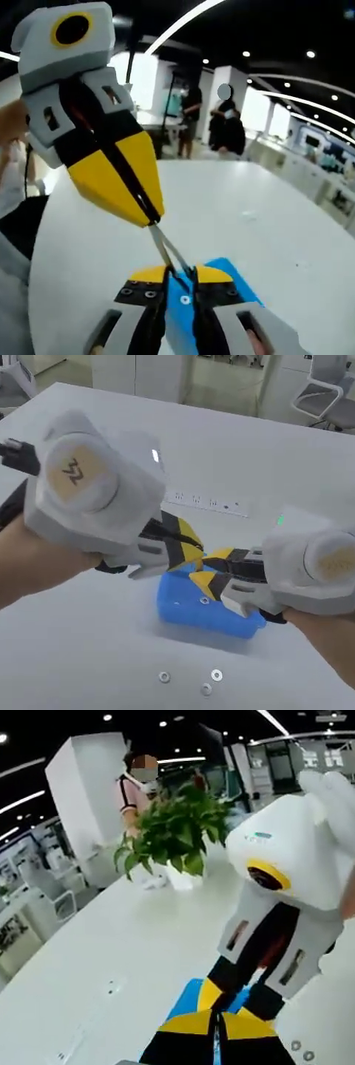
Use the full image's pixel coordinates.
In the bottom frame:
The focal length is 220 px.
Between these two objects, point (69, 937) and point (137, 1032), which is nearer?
point (137, 1032)

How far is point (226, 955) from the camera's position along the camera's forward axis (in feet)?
0.561

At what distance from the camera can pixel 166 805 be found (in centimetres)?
68.7

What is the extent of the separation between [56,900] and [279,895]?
7.466 feet

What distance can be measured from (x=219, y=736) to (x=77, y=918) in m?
1.804

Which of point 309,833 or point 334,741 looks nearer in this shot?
point 309,833

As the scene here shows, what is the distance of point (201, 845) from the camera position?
681 mm

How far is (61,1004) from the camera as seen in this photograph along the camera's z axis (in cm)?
47.6

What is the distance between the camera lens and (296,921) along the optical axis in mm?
139

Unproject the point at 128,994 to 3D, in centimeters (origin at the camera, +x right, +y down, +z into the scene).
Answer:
(-11.5, 22.9, 44.2)

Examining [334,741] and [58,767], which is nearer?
[58,767]

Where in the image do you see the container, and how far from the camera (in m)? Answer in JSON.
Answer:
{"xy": [182, 1000], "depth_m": 0.324}

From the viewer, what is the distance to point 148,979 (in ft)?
1.521

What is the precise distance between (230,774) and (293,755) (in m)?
4.331

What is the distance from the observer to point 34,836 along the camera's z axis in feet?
13.583

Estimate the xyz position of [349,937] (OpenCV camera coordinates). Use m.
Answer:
(0.335, 0.096, 0.337)

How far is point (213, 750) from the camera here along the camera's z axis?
5.575 feet

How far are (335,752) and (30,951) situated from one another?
7434 mm
